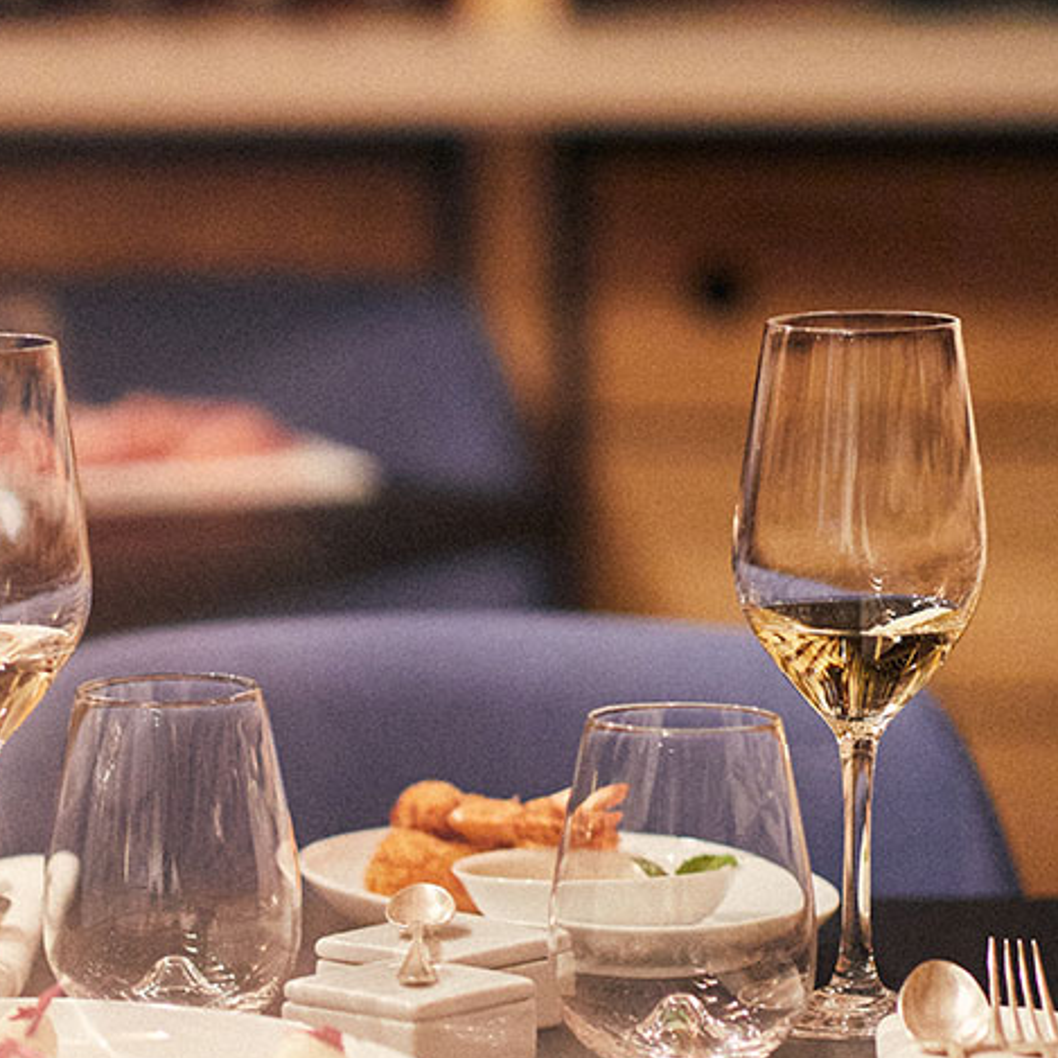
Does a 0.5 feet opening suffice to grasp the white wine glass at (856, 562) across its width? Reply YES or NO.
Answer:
YES
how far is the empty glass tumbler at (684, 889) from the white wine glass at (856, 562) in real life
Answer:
The real-world distance between the white wine glass at (856, 562) and the empty glass tumbler at (684, 889) is approximately 0.5 feet.
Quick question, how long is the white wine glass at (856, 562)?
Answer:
The longest side of the white wine glass at (856, 562) is approximately 0.8 feet.
